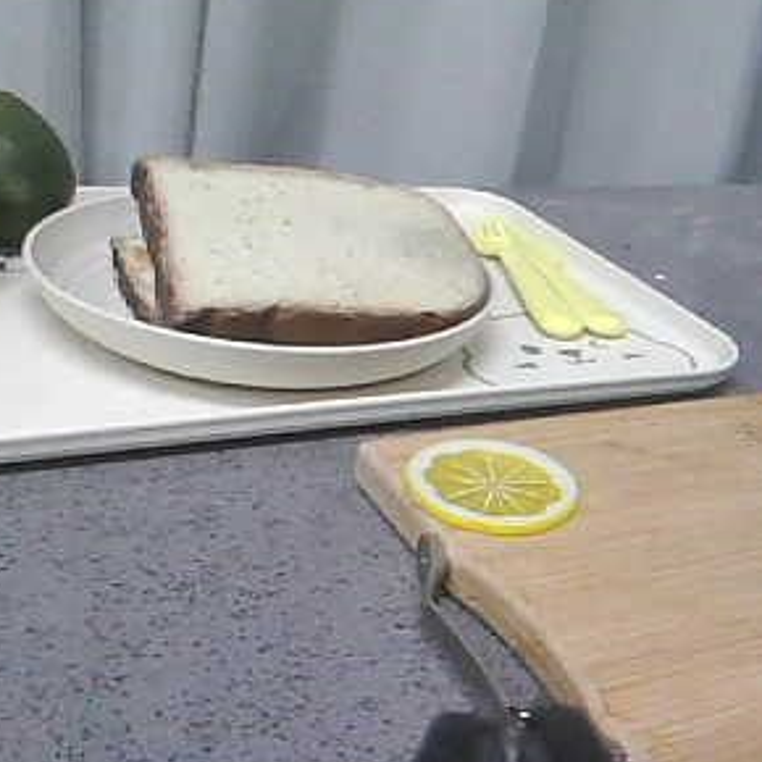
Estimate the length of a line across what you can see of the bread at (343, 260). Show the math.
Real span ≈ 13.8 cm
Edge pixels: (146, 242), (484, 274)
Span in pixels = √((484 − 146)² + (274 − 242)²) = 340 px
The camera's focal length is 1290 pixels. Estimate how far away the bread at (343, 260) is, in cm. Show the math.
Distance = focal length × real span ÷ span in pixels = 1290 × 13.8 ÷ 340 = 52.4 cm
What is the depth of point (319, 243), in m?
0.526
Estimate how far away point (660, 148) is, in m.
0.914
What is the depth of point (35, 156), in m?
0.573
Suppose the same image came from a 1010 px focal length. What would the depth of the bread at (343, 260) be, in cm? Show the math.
Distance = focal length × real span ÷ span in pixels = 1010 × 13.8 ÷ 340 = 41.0 cm
